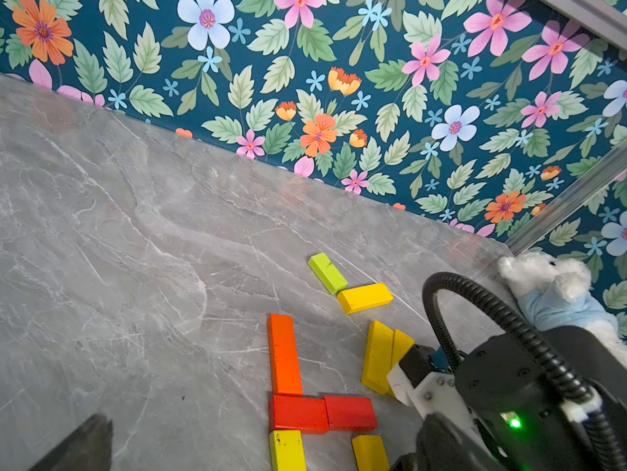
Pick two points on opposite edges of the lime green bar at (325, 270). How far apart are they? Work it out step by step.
True size ≈ 6.3 cm
Opposite edges: (314, 255), (341, 290)
Size in pixels = √((341 − 314)² + (290 − 255)²) = 44 px
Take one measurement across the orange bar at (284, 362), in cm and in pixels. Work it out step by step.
True size ≈ 8.5 cm
Opposite edges: (279, 315), (288, 394)
Size in pixels = √((288 − 279)² + (394 − 315)²) = 80 px
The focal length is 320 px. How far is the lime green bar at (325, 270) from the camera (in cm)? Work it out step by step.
Depth = focal length × true size ÷ size in pixels = 320 × 6.3 ÷ 44 = 45.8 cm
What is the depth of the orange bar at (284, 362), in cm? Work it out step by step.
Depth = focal length × true size ÷ size in pixels = 320 × 8.5 ÷ 80 = 34.0 cm
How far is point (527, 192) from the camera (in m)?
0.732
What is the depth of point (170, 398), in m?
0.301
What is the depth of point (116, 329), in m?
0.324
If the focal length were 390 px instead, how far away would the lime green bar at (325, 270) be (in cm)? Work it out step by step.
Depth = focal length × true size ÷ size in pixels = 390 × 6.3 ÷ 44 = 55.8 cm
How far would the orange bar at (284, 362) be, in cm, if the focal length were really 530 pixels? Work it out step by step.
Depth = focal length × true size ÷ size in pixels = 530 × 8.5 ÷ 80 = 56.3 cm
